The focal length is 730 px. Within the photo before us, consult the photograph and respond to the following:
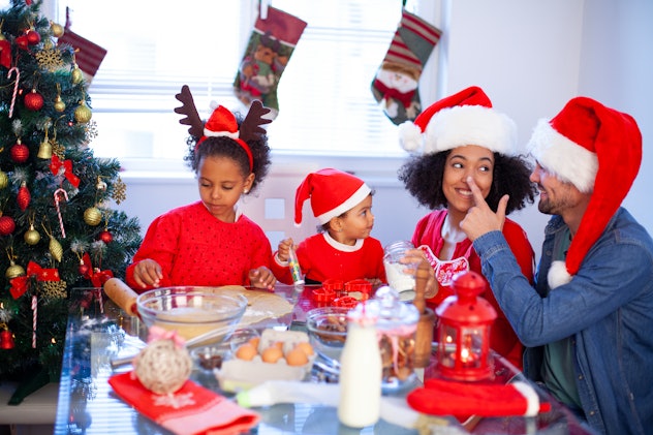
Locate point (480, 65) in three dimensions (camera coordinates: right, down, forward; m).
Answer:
(0.67, -0.66, 3.18)

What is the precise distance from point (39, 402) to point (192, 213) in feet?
2.70

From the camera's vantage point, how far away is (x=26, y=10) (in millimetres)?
2252

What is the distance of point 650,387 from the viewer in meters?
1.87

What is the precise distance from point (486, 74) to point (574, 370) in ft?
5.45

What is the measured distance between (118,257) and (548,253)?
1.39 m

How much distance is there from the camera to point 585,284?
1795mm

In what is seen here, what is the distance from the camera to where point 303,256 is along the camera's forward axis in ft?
8.05

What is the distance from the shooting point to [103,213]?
2445mm

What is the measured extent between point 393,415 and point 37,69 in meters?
1.63

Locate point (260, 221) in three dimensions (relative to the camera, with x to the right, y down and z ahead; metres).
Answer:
(-0.25, 0.02, 2.72)

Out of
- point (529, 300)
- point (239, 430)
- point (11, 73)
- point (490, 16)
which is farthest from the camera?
point (490, 16)

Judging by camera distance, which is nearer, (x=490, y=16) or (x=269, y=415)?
(x=269, y=415)

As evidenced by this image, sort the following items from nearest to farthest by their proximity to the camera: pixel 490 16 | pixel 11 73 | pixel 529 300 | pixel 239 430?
pixel 239 430 → pixel 529 300 → pixel 11 73 → pixel 490 16

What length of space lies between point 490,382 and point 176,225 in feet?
4.19

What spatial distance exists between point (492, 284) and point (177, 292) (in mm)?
816

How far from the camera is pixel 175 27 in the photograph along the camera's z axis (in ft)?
10.5

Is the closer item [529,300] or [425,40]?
[529,300]

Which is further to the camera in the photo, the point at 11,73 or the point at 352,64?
the point at 352,64

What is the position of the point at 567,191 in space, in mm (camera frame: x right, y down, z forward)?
(661, -71, 1996)

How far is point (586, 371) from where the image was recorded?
183cm

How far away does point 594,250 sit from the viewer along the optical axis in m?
1.87

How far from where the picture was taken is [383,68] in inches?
130
